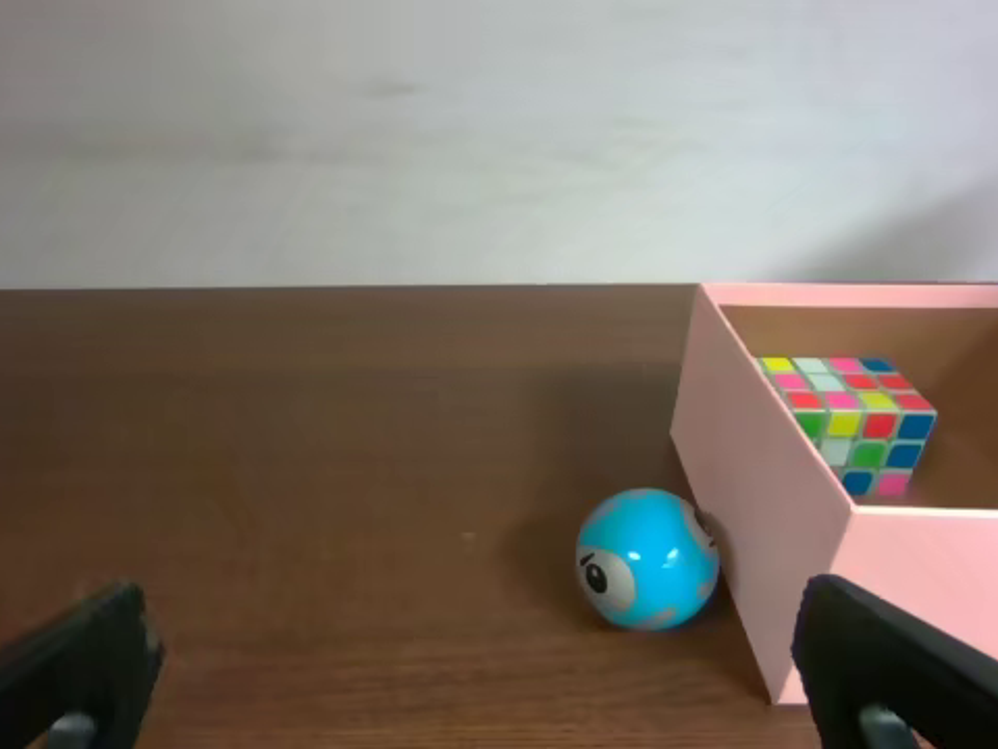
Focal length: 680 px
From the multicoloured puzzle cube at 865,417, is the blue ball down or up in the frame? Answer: down
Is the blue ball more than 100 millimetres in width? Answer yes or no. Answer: No
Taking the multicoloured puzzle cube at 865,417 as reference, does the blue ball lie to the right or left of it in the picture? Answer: left
